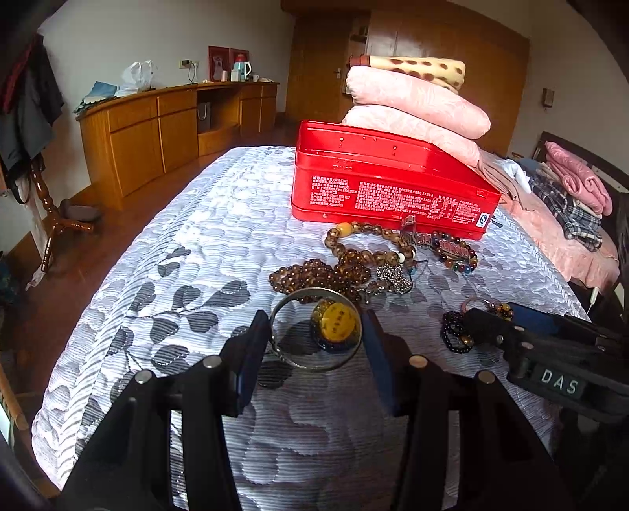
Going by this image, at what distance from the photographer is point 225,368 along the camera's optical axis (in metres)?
0.072

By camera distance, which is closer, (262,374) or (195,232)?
(262,374)

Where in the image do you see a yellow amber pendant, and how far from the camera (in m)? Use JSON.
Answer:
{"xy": [336, 318], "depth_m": 0.140}

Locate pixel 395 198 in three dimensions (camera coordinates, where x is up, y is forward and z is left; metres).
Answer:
(0.058, 0.221, -0.077)

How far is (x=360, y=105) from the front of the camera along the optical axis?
907 mm

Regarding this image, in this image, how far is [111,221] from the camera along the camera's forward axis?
3.364ft

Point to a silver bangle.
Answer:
(315, 330)

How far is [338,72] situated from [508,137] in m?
2.729

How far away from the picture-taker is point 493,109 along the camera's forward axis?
2.156 meters

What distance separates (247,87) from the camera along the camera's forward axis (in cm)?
181.3

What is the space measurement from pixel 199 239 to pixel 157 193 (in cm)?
148.3

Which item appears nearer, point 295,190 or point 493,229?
point 295,190

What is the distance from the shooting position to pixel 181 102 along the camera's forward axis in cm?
120.7

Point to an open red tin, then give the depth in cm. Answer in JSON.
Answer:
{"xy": [389, 189], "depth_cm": 21.4}

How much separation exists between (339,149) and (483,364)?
38.5cm

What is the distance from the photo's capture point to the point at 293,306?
0.156m

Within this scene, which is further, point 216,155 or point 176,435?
point 216,155

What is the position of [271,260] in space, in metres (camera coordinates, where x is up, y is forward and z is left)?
(-0.002, 0.186, 0.035)

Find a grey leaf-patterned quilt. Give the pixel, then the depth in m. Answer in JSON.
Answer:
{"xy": [189, 252], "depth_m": 0.181}

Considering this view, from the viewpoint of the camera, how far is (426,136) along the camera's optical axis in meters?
0.842

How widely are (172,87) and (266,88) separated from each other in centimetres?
135.0
